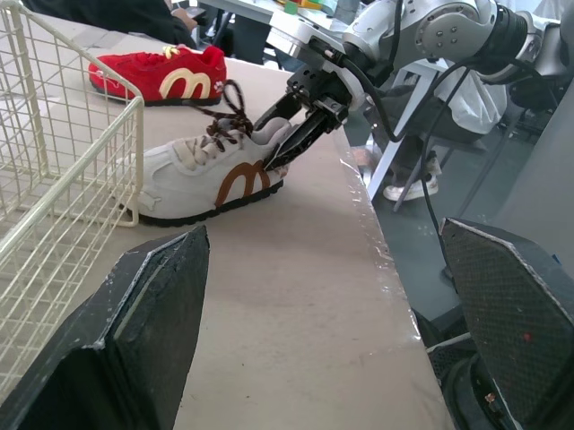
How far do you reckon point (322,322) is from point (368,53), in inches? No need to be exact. 10in
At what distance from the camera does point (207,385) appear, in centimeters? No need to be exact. 21cm
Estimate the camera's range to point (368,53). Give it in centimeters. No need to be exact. 33cm
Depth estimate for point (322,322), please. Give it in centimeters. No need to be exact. 26cm
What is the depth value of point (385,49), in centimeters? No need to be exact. 33cm
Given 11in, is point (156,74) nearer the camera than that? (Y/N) N
